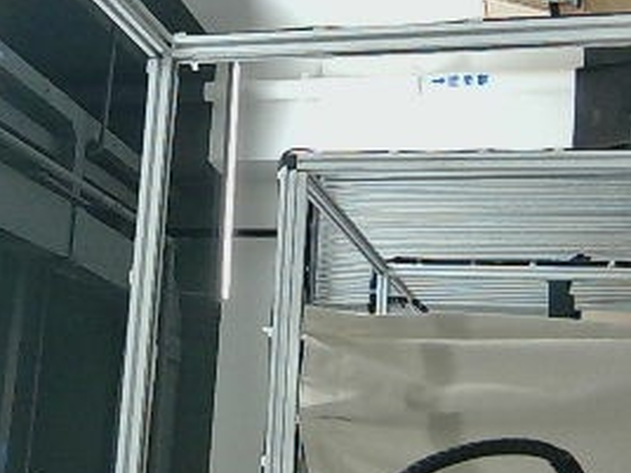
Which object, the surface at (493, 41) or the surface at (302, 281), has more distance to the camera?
the surface at (302, 281)
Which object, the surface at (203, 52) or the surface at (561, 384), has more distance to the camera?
the surface at (561, 384)
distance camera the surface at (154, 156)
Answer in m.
1.4 m
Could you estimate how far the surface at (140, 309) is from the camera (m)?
1.4 m
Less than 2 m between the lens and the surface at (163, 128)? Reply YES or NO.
YES
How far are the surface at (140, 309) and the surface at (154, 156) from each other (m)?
0.2 m
